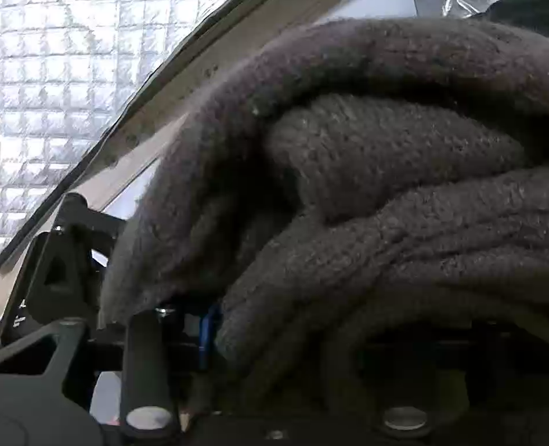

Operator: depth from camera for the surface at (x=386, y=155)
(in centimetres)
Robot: Around 7.7 cm.
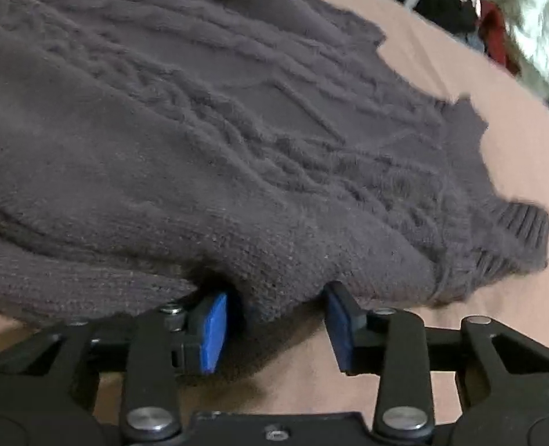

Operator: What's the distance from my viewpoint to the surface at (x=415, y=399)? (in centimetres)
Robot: Approximately 6.4 cm.
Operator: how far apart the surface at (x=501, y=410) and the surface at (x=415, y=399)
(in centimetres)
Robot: Just about 1.4 cm.
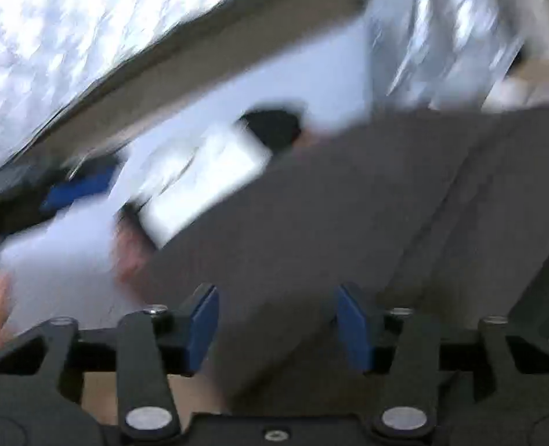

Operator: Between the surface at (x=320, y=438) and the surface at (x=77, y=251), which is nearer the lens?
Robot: The surface at (x=320, y=438) is closest.
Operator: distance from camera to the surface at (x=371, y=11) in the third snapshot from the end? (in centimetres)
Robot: It's about 101.4 cm away.
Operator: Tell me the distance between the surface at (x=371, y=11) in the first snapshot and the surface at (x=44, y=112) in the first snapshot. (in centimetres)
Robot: Somewhere around 83.4 cm.
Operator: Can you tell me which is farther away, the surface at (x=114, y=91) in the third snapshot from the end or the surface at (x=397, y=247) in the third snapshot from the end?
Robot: The surface at (x=114, y=91) in the third snapshot from the end sits farther back.
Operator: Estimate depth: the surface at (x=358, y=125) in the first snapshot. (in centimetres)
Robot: 7.7 cm.
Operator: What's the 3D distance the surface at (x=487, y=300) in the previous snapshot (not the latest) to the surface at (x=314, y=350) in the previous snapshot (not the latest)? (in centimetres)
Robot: It comes to 11.8 cm.
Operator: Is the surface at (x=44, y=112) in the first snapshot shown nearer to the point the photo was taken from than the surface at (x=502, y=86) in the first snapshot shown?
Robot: no
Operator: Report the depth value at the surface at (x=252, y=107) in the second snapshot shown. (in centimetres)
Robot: 24.9 cm.
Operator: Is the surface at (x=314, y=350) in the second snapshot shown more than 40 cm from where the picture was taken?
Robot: no
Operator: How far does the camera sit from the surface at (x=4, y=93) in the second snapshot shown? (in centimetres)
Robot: Its depth is about 15.0 cm.
